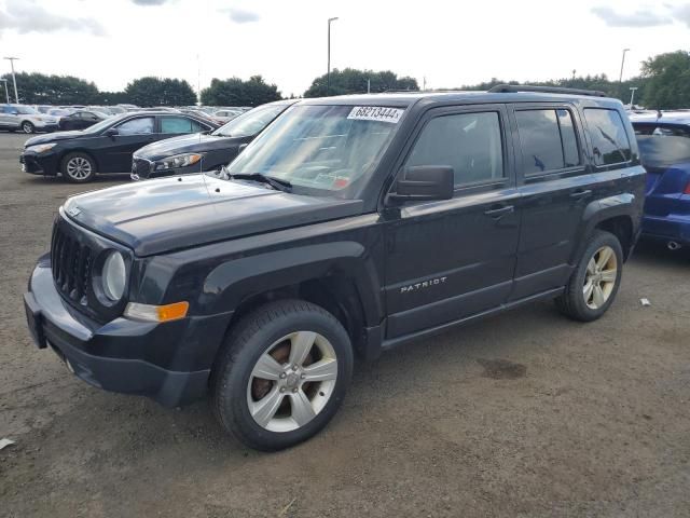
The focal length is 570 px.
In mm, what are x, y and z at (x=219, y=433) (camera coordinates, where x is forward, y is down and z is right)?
(3193, 974, -702)

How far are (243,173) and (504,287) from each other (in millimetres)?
1952

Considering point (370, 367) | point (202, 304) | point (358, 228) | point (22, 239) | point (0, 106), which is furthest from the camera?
point (0, 106)

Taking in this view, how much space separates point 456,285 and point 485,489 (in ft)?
4.25

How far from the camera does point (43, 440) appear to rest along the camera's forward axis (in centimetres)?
307

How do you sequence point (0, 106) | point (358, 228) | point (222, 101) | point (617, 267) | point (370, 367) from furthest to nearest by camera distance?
point (222, 101)
point (0, 106)
point (617, 267)
point (370, 367)
point (358, 228)

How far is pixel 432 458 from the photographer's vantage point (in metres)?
2.98

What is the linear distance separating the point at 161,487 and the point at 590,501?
2.03 m

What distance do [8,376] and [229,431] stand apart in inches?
72.6

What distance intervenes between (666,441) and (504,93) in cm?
246

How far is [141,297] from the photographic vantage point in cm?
255

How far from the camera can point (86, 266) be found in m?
2.87

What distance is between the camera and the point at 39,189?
11266 mm

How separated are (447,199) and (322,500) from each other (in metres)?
1.73

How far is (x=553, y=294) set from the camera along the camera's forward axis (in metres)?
4.48

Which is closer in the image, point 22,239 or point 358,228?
point 358,228

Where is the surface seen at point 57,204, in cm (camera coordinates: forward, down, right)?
(964, -92, -485)

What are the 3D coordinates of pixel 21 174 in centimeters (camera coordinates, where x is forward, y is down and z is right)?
(1361, -202, -772)

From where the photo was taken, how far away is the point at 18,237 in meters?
7.20

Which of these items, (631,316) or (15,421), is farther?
(631,316)

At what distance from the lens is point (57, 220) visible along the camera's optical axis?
333cm

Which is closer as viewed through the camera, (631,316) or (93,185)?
(631,316)

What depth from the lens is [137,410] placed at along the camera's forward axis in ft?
11.1
